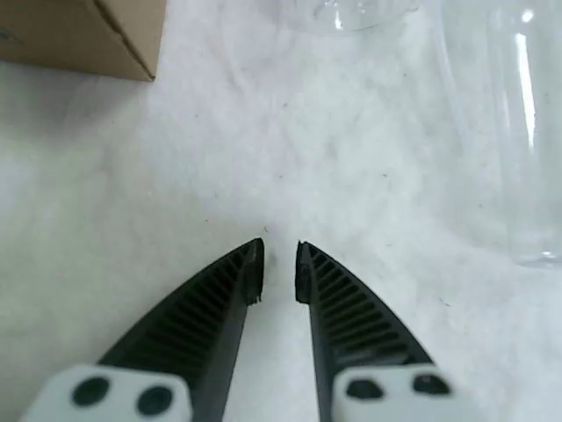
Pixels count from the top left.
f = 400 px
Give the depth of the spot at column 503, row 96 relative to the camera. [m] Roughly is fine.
0.21 m

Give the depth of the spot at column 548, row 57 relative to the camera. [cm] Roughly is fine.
21 cm

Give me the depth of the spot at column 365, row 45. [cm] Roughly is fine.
20 cm

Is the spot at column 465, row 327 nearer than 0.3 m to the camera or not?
yes

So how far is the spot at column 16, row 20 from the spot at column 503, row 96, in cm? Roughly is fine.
22 cm

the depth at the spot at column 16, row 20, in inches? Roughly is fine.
5 in

